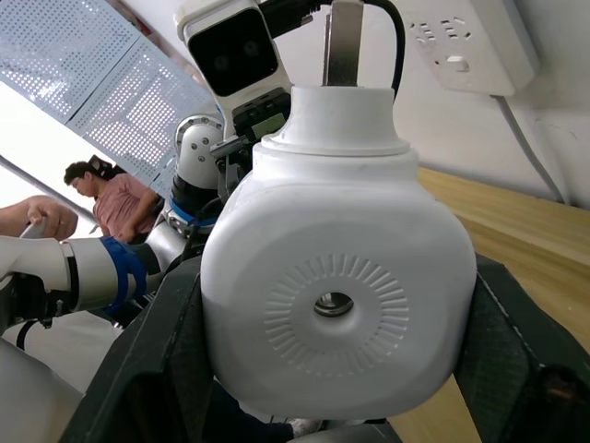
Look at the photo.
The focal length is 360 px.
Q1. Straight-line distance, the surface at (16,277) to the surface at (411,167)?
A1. Looks like 0.335 meters.

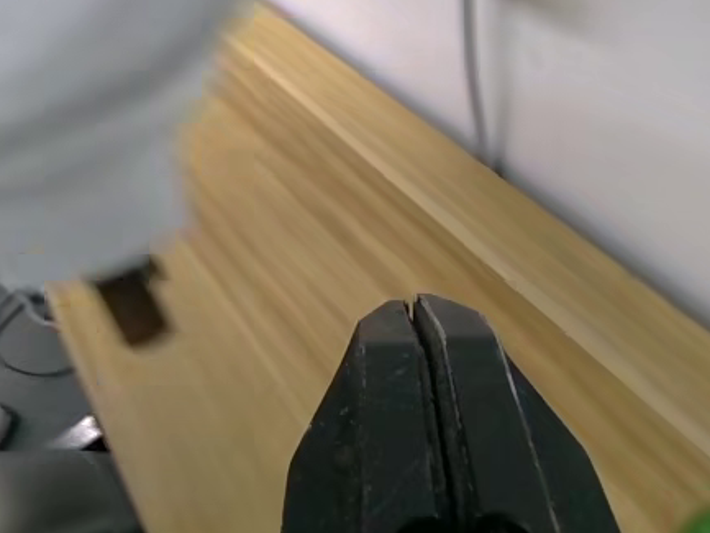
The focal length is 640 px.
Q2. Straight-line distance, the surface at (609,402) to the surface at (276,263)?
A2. Looks like 0.219 meters.

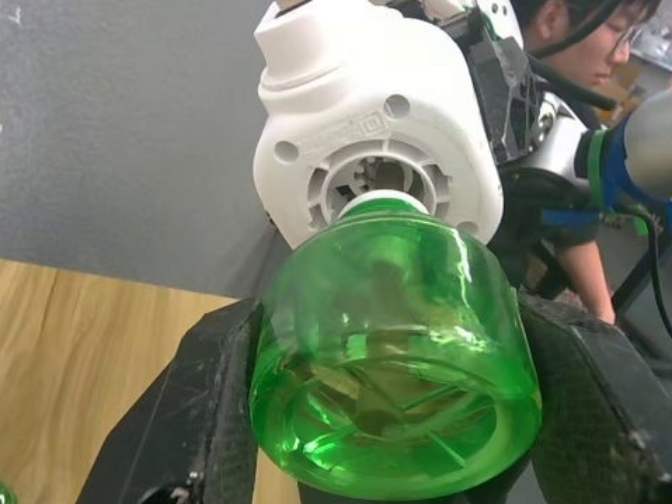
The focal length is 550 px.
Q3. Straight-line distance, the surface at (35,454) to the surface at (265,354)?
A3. Looks like 0.340 meters.

